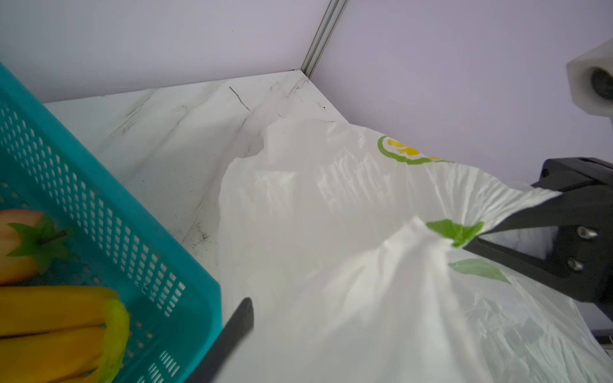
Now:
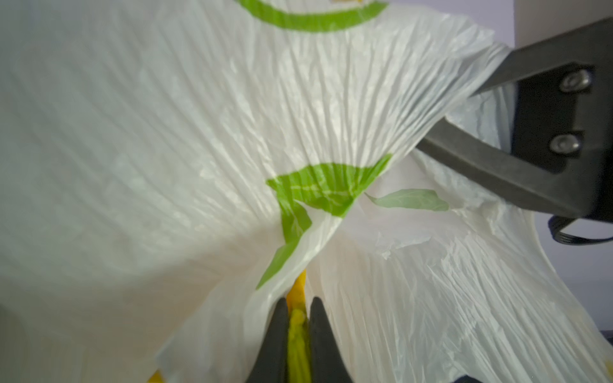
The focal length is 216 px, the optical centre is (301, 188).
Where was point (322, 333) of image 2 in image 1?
on the gripper
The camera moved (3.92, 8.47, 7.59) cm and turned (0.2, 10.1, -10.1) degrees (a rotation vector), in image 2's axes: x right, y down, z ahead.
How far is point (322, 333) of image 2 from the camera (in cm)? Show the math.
In image 1: it moves with the camera, so can't triangulate
Depth by eye ≈ 7.2 cm
